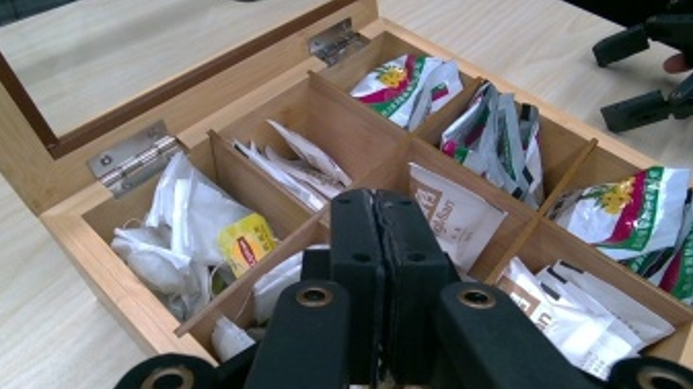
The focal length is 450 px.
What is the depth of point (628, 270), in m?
0.183
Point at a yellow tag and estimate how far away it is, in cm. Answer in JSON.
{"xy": [247, 241], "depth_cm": 19.5}
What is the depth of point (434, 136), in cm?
23.8
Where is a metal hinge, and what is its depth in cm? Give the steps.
Location: (128, 163)
Edge pixels: (100, 181), (173, 139)
Span in pixels = sqrt((173 - 100)**2 + (181 - 139)**2) = 84 px
Actual span ~ 3.7 cm
Distance = focal length * actual span / span in pixels = 450 * 3.7 / 84 = 19.8 cm
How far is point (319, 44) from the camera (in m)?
0.262
